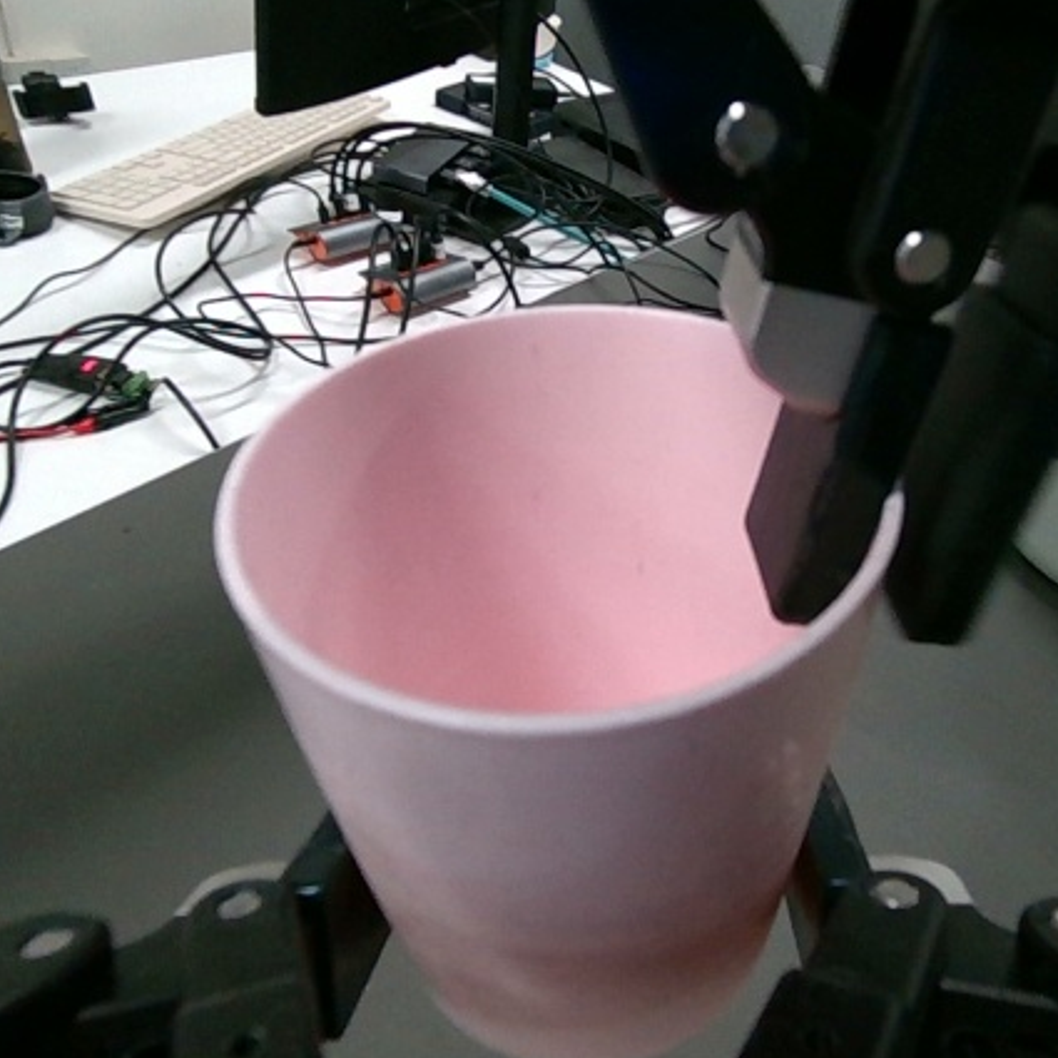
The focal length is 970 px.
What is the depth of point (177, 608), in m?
0.595
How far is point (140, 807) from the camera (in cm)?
49.7
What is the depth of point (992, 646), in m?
0.700
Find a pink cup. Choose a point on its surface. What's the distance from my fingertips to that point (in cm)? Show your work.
Where the fingertips would meet: at (597, 845), depth ≈ 16.4 cm
Pink cup: at (464, 745), depth ≈ 7.8 cm
Ahead = object depth − fingertip depth = 7.8 − 16.4 = -8.6 cm
Right of the fingertips ≈ -0.5 cm
Down from the fingertips ≈ -4.1 cm
Straight-line distance = √(ahead² + right² + down²) = √((-8.6)² + (-0.5)² + (-4.1)²) = 9.5 cm
